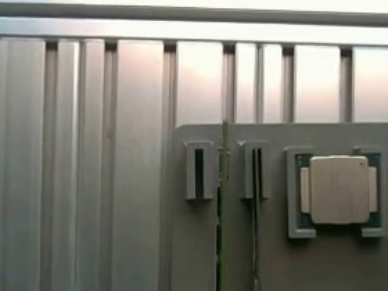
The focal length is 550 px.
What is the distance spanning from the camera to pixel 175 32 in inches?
14.85

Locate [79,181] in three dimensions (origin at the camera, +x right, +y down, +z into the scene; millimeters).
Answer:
(-76, 25, 364)

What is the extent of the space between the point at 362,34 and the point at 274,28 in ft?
0.197

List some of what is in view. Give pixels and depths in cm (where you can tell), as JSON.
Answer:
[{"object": "square silver processor", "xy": [337, 192], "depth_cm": 34.5}, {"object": "ram", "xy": [225, 279]}]

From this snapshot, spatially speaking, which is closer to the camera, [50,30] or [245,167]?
[245,167]

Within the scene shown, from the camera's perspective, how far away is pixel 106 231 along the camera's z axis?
360 mm

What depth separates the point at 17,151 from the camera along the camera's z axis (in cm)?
36.5

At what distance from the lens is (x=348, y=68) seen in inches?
14.99

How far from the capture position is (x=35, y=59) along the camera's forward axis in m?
0.373

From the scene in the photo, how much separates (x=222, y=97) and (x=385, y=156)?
4.48 inches

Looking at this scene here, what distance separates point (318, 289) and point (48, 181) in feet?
0.629

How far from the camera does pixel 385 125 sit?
1.202ft

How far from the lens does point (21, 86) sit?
1.215 feet

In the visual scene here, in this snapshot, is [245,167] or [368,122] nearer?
[245,167]

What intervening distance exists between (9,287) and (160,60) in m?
0.182

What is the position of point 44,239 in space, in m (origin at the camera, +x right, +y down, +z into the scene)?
(-0.099, 0.062, 0.358)

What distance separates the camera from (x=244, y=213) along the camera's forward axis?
1.166 ft
